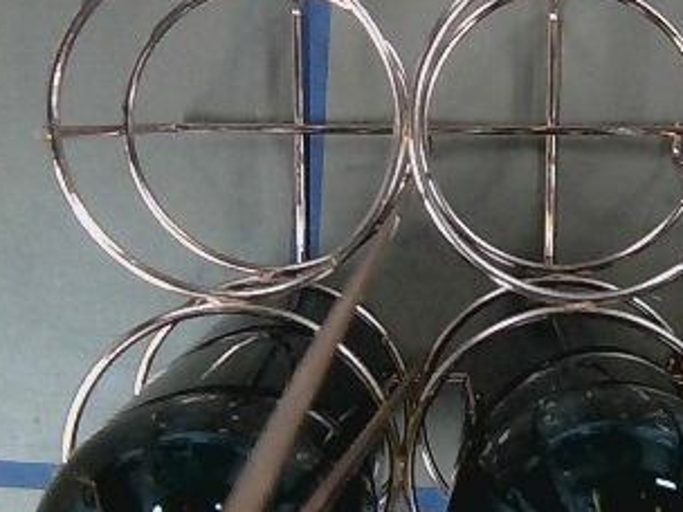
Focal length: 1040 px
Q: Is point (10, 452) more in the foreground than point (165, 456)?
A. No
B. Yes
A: A. No
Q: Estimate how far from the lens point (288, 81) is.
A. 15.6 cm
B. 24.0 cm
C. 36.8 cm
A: C. 36.8 cm
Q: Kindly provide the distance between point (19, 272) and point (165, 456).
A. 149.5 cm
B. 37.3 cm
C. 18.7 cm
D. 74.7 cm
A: C. 18.7 cm
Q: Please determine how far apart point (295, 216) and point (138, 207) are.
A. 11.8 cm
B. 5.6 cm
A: B. 5.6 cm
